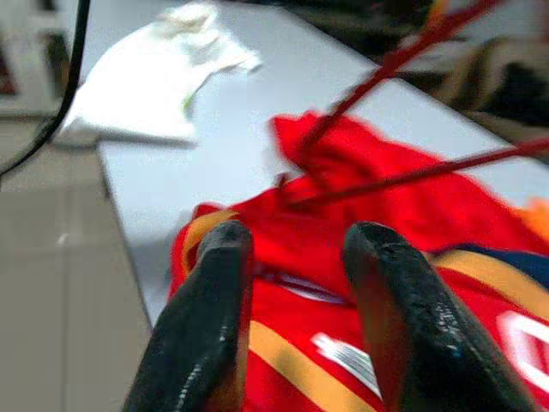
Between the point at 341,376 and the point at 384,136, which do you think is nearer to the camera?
the point at 341,376

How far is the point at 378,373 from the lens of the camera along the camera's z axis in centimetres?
7.4

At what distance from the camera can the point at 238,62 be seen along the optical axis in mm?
654

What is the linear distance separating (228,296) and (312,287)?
0.599 feet

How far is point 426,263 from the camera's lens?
2.77 inches

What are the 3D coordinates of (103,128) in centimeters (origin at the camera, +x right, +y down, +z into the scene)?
(-19.8, -8.6, 40.0)

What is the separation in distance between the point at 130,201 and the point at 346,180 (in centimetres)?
21.9

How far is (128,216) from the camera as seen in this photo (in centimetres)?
32.6

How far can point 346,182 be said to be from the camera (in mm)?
361

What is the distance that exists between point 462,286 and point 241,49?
586 millimetres

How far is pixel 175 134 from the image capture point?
16.70 inches

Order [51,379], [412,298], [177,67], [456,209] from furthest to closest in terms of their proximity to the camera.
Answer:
1. [51,379]
2. [177,67]
3. [456,209]
4. [412,298]

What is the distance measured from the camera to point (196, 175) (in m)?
0.387

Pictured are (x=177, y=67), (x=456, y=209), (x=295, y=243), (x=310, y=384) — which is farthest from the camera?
(x=177, y=67)

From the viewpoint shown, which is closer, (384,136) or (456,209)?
(456,209)

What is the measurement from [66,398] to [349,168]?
86.7 cm

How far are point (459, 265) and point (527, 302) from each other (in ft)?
0.162

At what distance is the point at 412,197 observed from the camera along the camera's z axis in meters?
0.352

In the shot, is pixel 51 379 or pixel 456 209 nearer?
pixel 456 209

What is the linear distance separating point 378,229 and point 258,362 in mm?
131

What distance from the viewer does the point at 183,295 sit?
0.064 metres

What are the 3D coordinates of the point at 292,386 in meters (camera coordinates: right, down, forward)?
(0.010, 0.096, 0.180)

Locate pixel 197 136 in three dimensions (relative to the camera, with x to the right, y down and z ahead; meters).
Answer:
(-0.099, -0.086, 0.449)
